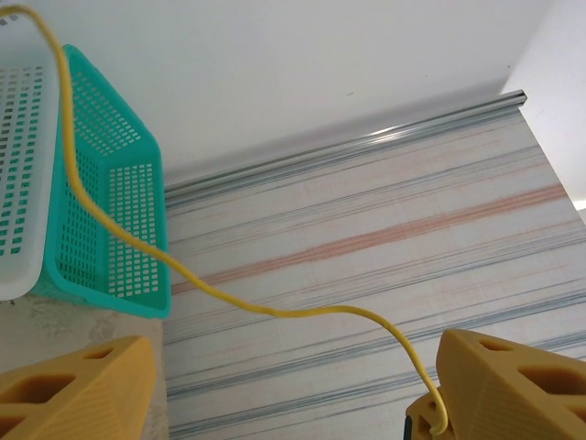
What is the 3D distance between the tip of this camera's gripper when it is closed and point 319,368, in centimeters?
70.4

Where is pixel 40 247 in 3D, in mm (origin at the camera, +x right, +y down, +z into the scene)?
(-238, 29, 338)

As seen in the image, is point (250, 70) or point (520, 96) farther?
point (520, 96)

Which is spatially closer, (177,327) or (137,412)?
(137,412)

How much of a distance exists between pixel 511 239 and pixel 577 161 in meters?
0.920

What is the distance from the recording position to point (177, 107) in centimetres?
74.9

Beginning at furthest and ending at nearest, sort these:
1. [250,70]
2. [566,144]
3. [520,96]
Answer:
[566,144]
[520,96]
[250,70]

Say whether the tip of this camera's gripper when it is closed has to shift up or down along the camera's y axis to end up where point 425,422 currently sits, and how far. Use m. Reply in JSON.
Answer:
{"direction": "down", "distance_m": 0.061}

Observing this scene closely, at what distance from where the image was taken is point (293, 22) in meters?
0.632

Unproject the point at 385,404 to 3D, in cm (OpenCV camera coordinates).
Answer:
(19.0, 36.7, 69.6)

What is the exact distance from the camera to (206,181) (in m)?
0.921

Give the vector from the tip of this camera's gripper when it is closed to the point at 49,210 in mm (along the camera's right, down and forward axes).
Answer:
(-247, -42, 269)

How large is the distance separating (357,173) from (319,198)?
0.377 feet

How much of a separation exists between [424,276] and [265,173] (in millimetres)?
452

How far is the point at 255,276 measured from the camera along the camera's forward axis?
32.76 inches

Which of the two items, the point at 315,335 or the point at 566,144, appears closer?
the point at 315,335

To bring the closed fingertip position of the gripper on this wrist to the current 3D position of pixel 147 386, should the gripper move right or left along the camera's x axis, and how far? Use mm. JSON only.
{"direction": "left", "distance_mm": 38}

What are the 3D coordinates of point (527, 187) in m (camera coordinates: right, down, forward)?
(0.548, -0.069, 0.812)

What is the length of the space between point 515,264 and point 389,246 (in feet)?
0.868

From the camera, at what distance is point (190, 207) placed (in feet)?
3.034

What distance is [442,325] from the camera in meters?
0.733

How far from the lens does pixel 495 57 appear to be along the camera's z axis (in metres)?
0.831

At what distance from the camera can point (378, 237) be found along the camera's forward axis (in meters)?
0.823

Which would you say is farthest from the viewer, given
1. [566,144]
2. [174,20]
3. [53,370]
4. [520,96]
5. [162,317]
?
[566,144]

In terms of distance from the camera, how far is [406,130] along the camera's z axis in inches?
35.24

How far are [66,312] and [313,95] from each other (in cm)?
63.6

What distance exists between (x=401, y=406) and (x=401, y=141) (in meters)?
0.603
